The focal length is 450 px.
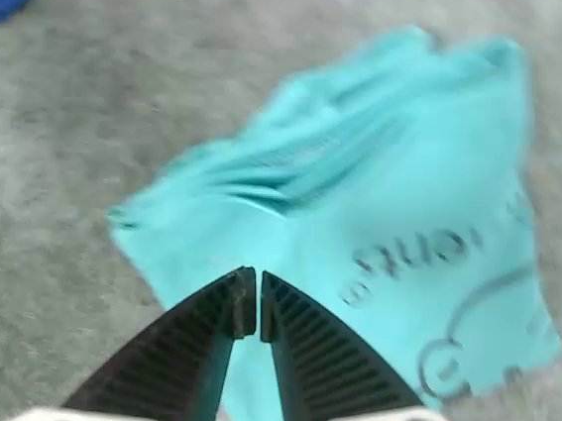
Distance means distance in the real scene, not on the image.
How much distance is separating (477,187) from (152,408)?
152 millimetres

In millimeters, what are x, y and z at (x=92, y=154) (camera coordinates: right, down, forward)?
(-77, -23, 185)

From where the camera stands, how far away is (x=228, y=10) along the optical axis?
167 mm

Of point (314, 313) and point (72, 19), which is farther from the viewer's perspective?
point (72, 19)

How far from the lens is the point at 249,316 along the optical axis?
12.5cm

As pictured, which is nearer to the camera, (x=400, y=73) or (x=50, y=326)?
(x=400, y=73)

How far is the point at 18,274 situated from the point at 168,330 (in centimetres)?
13.5

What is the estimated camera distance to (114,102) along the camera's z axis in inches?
7.00

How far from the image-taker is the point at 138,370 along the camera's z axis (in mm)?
89

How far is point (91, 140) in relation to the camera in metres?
0.183

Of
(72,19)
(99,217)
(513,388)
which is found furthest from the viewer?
(513,388)

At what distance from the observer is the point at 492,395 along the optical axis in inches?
9.03

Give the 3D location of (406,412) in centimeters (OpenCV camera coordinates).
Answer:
(2.2, 3.5, 7.7)

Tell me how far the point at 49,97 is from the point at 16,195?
0.147ft

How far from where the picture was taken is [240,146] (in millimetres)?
171

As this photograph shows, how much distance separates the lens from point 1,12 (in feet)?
0.532

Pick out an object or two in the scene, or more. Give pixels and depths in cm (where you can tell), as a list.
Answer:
- teal shirt (388, 219)
- desk (61, 119): 18.0 cm

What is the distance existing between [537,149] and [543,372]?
0.387 ft
